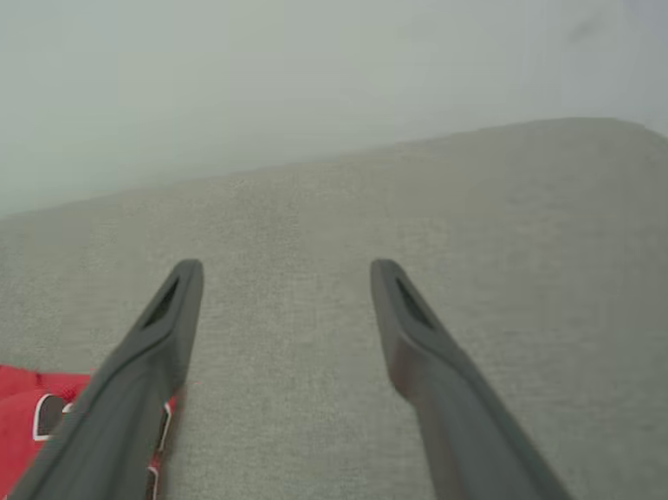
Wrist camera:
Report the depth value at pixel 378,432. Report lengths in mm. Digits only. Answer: 227
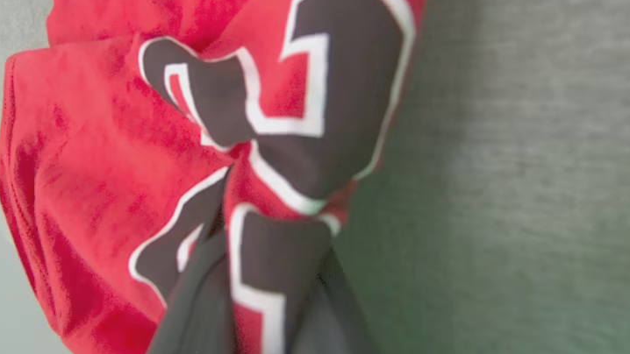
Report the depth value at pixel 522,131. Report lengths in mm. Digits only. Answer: 84
